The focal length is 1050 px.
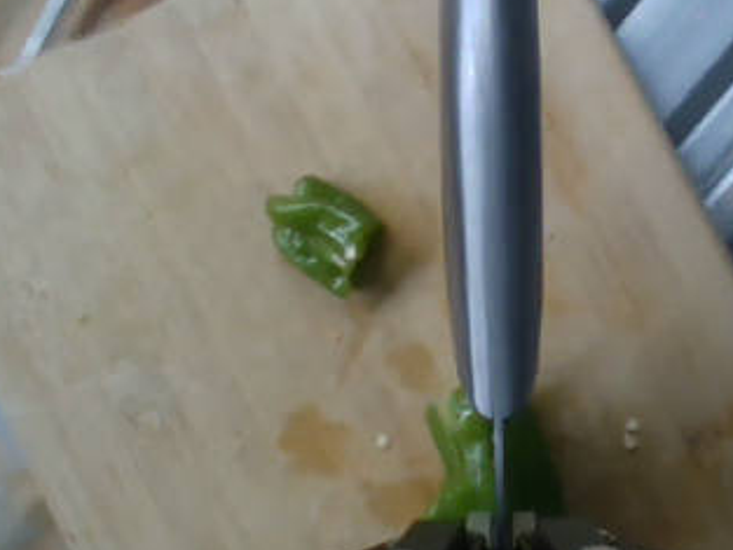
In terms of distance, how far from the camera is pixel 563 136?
320mm

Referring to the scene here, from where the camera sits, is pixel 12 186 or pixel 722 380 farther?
pixel 12 186

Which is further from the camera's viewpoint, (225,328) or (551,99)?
(225,328)

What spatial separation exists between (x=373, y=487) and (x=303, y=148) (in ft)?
0.363

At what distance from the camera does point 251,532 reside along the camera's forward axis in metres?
0.356

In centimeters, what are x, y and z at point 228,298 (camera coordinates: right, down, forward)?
(-4.4, 0.7, 35.1)

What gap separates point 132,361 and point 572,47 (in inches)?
6.86

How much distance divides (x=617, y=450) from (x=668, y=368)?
30 mm

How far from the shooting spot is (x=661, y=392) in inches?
12.53

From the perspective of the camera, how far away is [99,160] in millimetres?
358

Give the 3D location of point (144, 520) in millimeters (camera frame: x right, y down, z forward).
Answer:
(-72, 80, 365)

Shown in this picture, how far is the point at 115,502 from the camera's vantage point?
366mm

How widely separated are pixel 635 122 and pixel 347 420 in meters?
0.131

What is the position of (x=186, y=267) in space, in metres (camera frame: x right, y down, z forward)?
(-0.057, -0.002, 0.354)

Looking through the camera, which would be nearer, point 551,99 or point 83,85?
point 551,99

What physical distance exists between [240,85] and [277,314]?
0.074 meters

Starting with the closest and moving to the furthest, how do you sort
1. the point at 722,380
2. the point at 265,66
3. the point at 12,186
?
the point at 722,380 < the point at 265,66 < the point at 12,186

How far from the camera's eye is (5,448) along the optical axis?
394 millimetres

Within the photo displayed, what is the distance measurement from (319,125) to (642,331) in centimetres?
12.0

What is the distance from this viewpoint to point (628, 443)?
32.2 centimetres

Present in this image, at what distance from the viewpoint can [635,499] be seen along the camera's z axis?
0.323 metres

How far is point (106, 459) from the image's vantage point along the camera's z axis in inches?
14.41

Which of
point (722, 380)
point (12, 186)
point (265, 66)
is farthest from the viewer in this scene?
point (12, 186)
